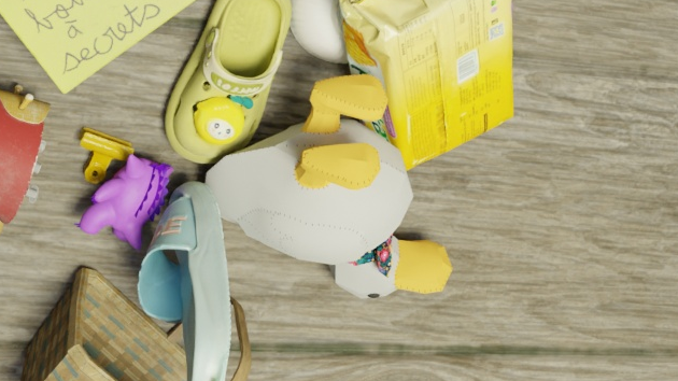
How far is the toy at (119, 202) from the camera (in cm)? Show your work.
Edges: (133, 153), (91, 234)
Physical span ≈ 8.5 cm
Span in pixels = √((133 - 91)² + (234 - 153)²) = 91 px
Focal length ≈ 990 px
Distance from the camera = focal length × physical span / span in pixels = 990 × 8.5 / 91 = 92.5 cm
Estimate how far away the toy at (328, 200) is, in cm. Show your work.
Edges: (337, 75), (421, 294)
Physical span ≈ 22.1 cm
Span in pixels = √((421 - 337)² + (294 - 75)²) = 235 px
Distance from the camera = focal length × physical span / span in pixels = 990 × 22.1 / 235 = 93.1 cm
